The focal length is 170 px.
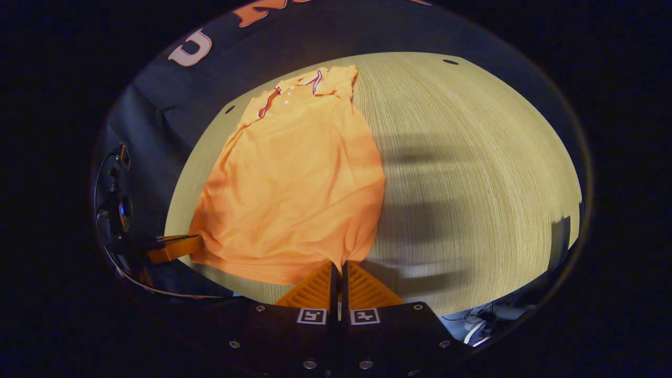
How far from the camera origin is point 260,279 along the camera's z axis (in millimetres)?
161

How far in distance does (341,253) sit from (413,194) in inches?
3.69

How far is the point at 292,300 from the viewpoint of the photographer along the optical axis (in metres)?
0.082

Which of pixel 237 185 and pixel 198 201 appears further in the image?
pixel 198 201

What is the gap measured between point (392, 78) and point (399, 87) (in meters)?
0.054

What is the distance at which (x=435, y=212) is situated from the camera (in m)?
0.138

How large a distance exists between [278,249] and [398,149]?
184 mm

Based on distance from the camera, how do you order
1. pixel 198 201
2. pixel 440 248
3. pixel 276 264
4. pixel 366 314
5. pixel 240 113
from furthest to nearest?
pixel 240 113, pixel 198 201, pixel 276 264, pixel 440 248, pixel 366 314

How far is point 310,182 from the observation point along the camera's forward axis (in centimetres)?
19.3

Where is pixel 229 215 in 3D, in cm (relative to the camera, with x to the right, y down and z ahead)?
(-15.8, 3.7, 21.1)

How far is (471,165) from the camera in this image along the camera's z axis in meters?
0.141

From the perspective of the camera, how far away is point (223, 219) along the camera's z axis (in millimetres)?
211

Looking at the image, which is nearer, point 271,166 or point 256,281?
point 256,281

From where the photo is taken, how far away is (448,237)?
0.124 metres

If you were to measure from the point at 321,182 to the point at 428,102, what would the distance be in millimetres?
218

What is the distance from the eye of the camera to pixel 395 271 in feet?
0.421

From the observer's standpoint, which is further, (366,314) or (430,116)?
(430,116)

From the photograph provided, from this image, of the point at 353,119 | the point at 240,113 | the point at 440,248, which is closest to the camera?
the point at 440,248

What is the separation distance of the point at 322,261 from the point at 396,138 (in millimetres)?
176

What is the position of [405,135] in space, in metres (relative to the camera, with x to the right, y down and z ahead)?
(0.084, -0.081, 0.184)

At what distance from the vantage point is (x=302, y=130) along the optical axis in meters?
0.243

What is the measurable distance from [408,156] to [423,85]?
0.202m

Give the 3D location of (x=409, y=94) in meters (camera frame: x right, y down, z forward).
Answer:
(0.121, -0.186, 0.215)
